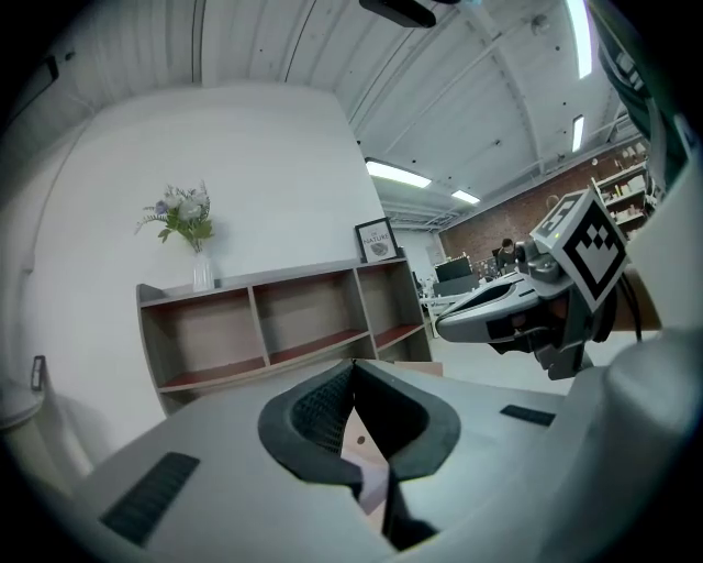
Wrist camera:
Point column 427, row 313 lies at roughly 3390 millimeters from the camera.
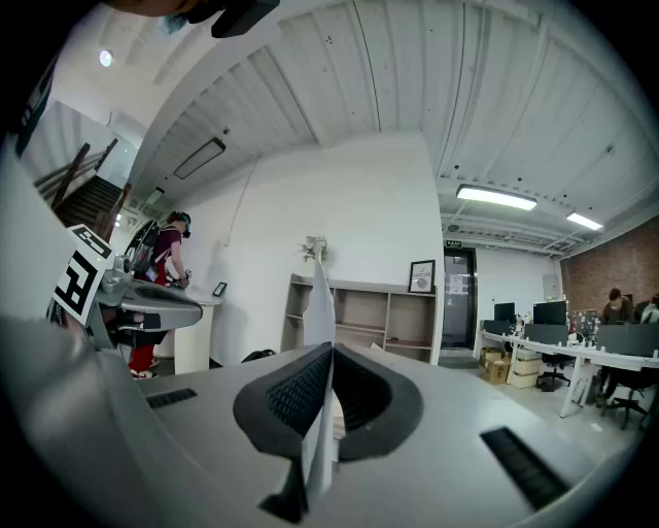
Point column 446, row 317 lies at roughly 3057 millimeters from the camera.
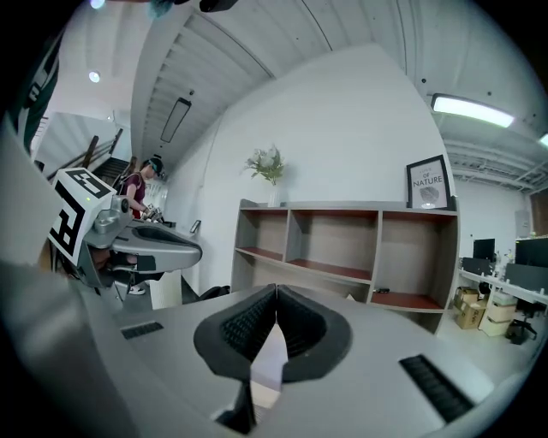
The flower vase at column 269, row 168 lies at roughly 635 millimeters from the camera.
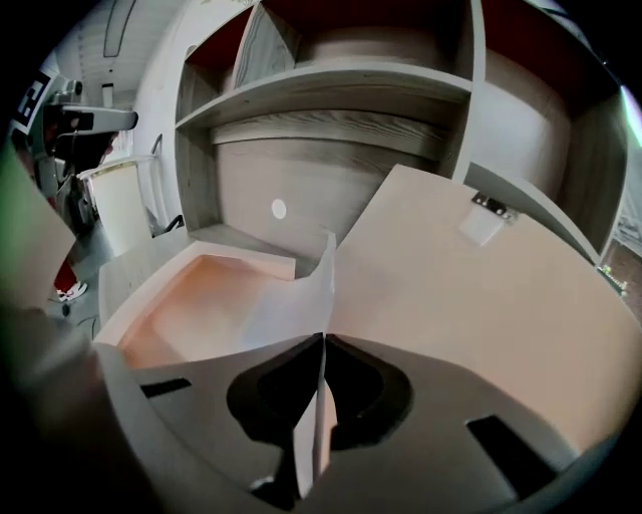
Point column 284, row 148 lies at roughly 280 millimeters from the camera.
